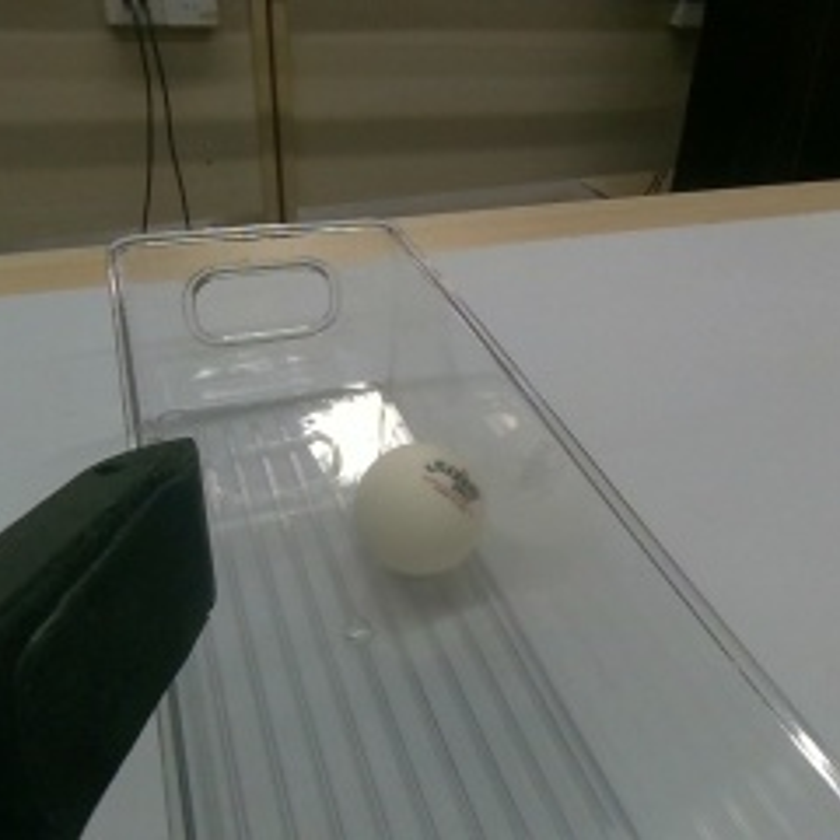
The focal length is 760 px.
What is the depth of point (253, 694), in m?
0.208
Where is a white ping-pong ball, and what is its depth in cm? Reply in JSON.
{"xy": [421, 509], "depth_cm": 21.9}
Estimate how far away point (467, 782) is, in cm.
19.4
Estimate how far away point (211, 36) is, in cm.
133.1
